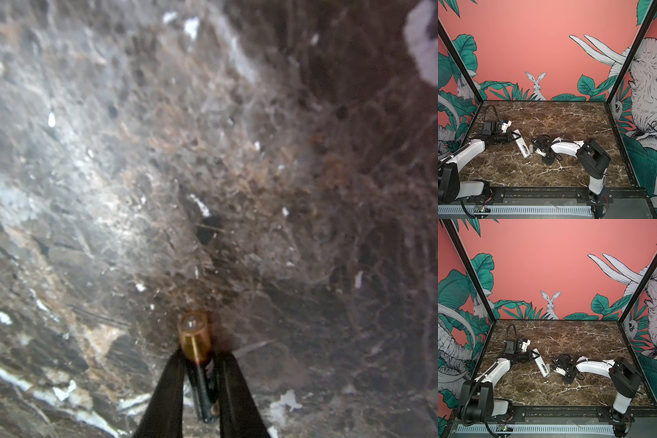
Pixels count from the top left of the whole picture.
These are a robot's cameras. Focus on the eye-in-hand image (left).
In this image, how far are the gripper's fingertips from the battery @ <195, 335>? about 0.7 in
